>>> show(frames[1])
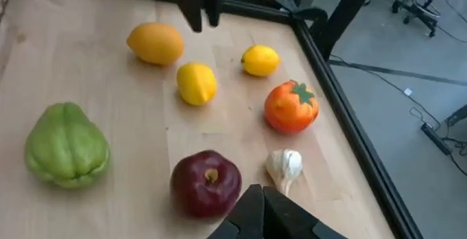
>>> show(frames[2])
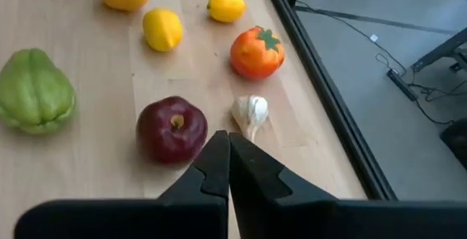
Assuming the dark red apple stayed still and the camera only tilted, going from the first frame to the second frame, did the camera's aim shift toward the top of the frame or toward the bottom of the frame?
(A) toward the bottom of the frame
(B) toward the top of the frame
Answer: (A) toward the bottom of the frame
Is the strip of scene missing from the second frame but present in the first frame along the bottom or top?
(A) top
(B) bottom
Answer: (A) top
